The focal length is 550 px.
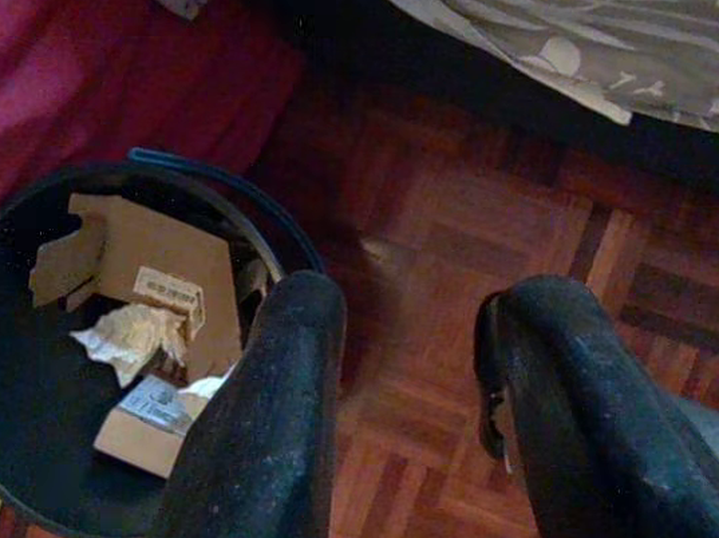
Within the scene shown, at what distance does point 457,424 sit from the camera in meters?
0.687

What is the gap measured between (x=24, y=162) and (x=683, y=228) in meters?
0.683

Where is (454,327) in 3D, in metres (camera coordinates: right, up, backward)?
(0.119, -0.074, -0.683)

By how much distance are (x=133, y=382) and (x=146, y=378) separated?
24mm

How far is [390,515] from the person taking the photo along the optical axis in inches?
27.72

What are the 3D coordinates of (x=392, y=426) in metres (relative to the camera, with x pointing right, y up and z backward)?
(0.042, -0.204, -0.699)

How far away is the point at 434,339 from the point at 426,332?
0.044 ft

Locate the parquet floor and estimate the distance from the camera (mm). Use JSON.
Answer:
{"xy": [488, 232], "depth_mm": 673}

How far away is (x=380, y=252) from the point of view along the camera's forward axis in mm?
693

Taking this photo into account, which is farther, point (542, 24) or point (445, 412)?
point (445, 412)

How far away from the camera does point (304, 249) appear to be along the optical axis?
52.1 centimetres

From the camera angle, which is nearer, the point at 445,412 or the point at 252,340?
the point at 252,340

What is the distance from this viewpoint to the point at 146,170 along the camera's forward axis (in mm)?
441

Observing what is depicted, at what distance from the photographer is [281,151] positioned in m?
0.702

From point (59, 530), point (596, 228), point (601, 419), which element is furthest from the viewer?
point (596, 228)

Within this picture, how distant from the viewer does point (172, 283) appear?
20.97 inches

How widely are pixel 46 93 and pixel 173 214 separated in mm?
141

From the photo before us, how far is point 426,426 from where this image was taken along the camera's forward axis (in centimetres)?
69.3
